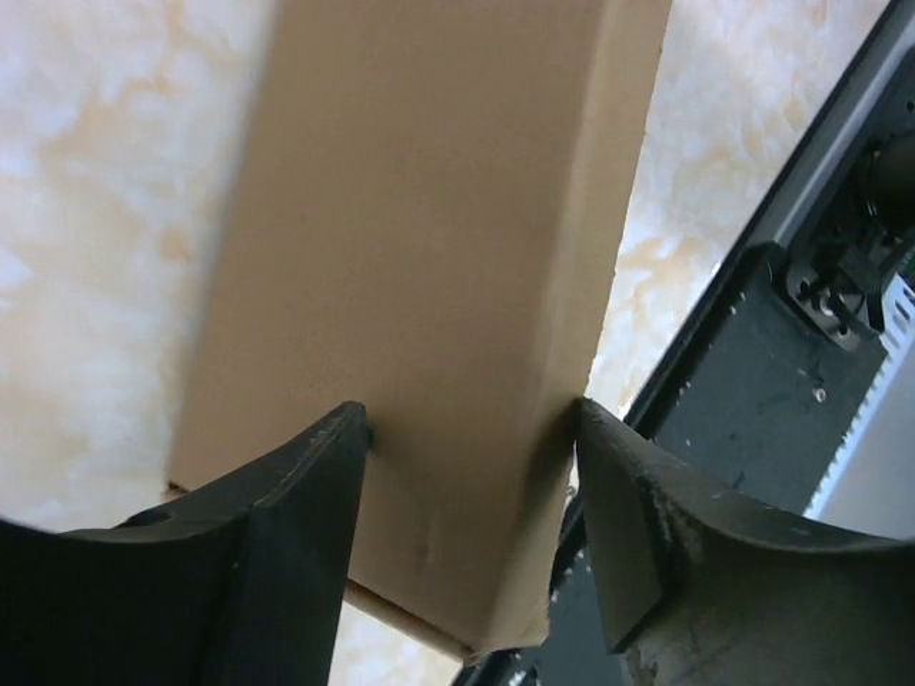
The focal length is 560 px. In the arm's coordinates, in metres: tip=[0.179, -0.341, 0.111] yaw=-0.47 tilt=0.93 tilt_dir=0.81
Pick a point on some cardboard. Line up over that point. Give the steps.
Cardboard: pixel (431, 199)
Where the gripper would land: (468, 415)
Gap right in the picture ≈ -0.007 m
Gap up in the picture ≈ 0.059 m
Picture right, in the arm's axes = (cos(yaw), sin(yaw)) = (cos(-0.47), sin(-0.47)) = (0.892, -0.453)
Picture up, in the arm's axes = (-sin(yaw), cos(yaw)) = (0.453, 0.892)
Move = gap right · picture right + gap up · picture up = -0.007 · (0.892, -0.453) + 0.059 · (0.453, 0.892) = (0.020, 0.056) m
Target = tip + move = (0.179, -0.341) + (0.020, 0.056) = (0.199, -0.285) m
Length of the move = √(0.020² + 0.056²) = 0.059 m
Lined up before moving (within 0.02 m)? 0.059 ≥ 0.02, so no
